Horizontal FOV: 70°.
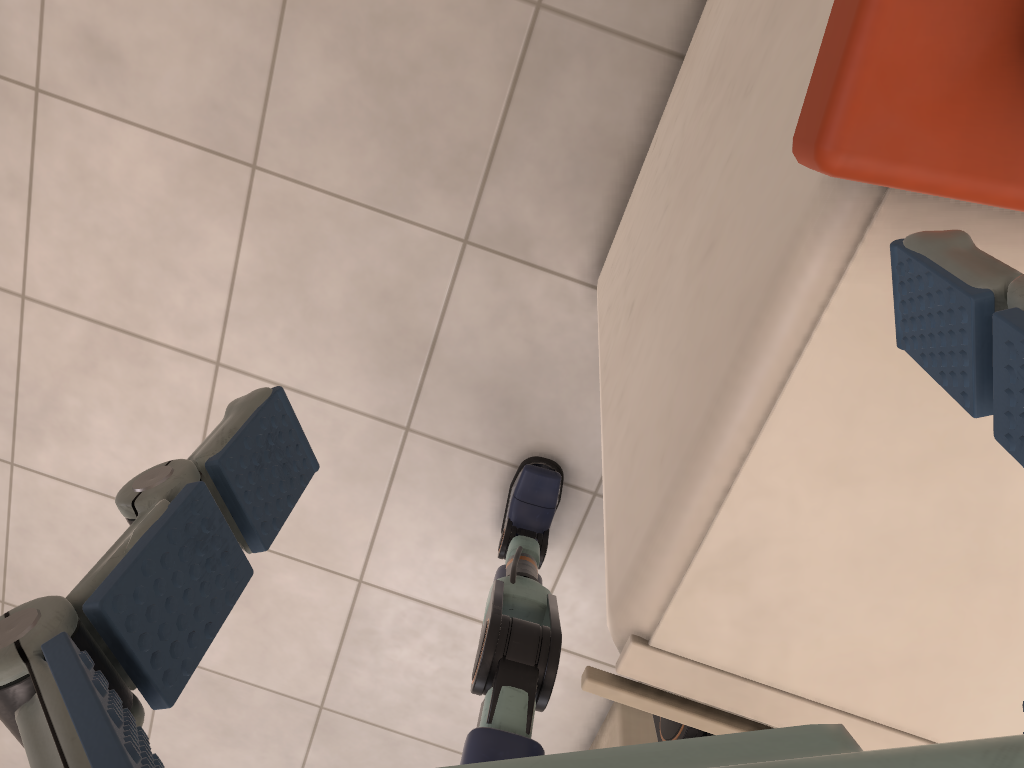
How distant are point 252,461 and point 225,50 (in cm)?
115.9

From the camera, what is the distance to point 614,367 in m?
0.72

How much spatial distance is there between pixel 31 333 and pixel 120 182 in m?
0.35

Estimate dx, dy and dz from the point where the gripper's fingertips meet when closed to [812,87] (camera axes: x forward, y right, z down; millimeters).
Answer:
(113, 101, -109)

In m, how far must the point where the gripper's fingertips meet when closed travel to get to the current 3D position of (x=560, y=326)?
1.07

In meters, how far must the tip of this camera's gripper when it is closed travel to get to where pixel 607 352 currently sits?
0.63

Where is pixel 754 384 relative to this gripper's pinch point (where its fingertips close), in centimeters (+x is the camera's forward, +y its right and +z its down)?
(18.6, 10.3, 0.4)

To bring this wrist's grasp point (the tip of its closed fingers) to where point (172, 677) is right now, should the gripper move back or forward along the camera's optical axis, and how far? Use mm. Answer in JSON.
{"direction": "back", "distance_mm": 46}

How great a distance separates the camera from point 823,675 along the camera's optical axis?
1.326 feet

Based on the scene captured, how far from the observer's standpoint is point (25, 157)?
3.986ft

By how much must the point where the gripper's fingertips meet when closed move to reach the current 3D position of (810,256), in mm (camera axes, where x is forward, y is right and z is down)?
(164, 121, -53)

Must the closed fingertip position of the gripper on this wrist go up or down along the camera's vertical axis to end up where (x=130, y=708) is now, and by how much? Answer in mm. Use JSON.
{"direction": "down", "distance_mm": 58}

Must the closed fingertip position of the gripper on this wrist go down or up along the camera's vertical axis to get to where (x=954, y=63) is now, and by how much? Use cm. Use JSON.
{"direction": "up", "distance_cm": 10.2}

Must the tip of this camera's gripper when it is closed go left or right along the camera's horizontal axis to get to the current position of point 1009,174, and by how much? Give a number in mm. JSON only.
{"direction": "right", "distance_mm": 159}

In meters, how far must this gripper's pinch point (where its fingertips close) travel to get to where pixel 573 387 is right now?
1.10

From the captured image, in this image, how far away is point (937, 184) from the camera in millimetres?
262

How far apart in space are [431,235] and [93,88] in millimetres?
576

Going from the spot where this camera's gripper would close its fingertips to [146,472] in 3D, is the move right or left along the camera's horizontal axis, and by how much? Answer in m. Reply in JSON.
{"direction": "left", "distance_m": 0.089}

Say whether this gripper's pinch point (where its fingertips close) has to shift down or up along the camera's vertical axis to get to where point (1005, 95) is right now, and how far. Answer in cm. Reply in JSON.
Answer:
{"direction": "up", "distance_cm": 9.3}

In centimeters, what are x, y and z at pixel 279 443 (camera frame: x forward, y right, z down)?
(17.2, -5.4, 1.4)
